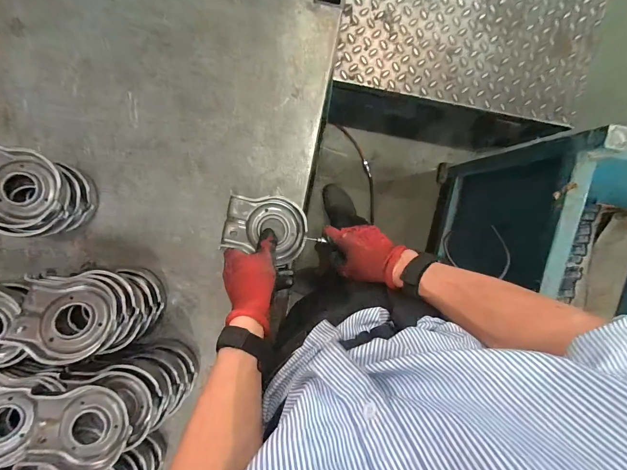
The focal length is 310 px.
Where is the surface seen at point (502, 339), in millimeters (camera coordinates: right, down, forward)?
(193, 107, 315)

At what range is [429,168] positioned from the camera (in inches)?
46.36

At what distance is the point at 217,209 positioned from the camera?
1.583 feet

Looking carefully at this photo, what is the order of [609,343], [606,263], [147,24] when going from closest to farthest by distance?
1. [609,343]
2. [147,24]
3. [606,263]

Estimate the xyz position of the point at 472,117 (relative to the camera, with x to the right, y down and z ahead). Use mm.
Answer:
(564, -419, 1101)

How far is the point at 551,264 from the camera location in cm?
60.3

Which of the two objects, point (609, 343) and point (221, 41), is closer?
point (609, 343)

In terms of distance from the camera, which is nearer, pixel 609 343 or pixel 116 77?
pixel 609 343

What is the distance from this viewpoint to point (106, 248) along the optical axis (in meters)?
0.479

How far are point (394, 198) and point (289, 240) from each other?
0.830m

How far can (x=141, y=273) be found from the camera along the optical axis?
0.462 metres

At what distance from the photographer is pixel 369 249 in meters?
0.444

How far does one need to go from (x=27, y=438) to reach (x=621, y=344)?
0.672 m

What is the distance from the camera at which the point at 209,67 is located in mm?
460

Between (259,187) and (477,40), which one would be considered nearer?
(259,187)

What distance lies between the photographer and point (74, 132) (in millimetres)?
467

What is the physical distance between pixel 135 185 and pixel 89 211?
0.077m

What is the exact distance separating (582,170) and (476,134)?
60.3 centimetres

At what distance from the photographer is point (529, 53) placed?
86.0 cm

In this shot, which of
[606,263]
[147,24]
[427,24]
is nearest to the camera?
[147,24]

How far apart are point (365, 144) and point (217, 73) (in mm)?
797

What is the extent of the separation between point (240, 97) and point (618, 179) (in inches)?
43.79

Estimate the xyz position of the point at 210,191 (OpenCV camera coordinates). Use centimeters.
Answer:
(-16.0, -6.6, 47.9)
